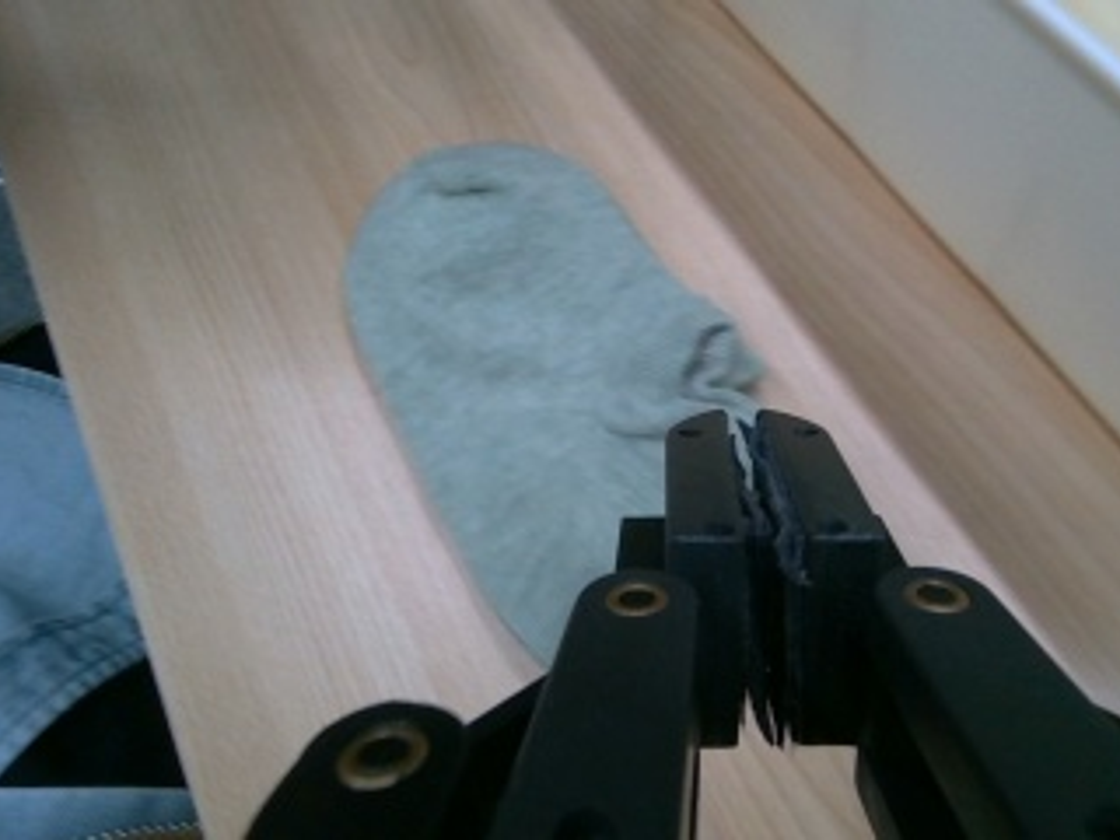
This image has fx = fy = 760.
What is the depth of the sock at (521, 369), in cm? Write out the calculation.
Physical span ≈ 8.2 cm
Endpoints: (416, 472), (645, 250)
Span in pixels = sqrt((645 - 416)^2 + (472 - 250)^2) = 319 px
Depth = focal length * physical span / span in pixels = 760 * 8.2 / 319 = 19.5 cm
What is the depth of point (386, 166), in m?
0.221
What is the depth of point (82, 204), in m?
0.223
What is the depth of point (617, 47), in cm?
23.2
